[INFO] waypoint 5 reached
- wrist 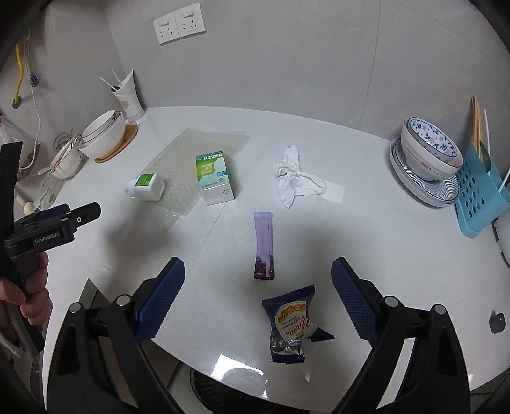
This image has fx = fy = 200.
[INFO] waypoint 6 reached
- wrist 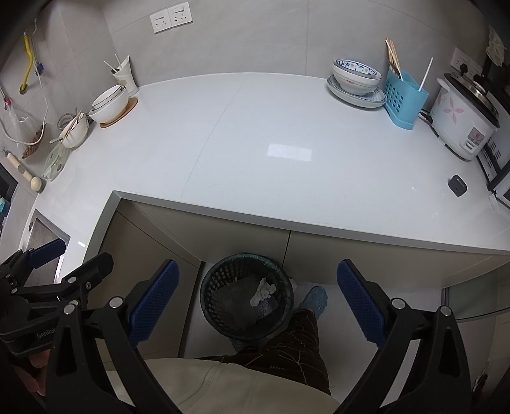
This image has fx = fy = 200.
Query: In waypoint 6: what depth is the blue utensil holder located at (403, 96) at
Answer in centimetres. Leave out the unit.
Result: 35.2
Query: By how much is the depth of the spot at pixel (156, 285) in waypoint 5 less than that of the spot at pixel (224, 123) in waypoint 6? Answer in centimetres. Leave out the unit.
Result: 36.0
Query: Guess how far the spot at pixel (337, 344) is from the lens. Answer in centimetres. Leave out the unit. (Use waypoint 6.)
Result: 83.6
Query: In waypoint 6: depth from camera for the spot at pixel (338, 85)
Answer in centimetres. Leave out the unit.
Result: 47.1
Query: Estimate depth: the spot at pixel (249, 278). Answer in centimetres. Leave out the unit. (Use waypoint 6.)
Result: 72.8
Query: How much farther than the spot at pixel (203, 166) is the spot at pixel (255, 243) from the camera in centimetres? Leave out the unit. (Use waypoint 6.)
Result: 14.2
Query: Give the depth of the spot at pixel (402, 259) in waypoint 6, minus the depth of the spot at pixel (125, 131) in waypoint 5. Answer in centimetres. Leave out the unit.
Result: -13.6
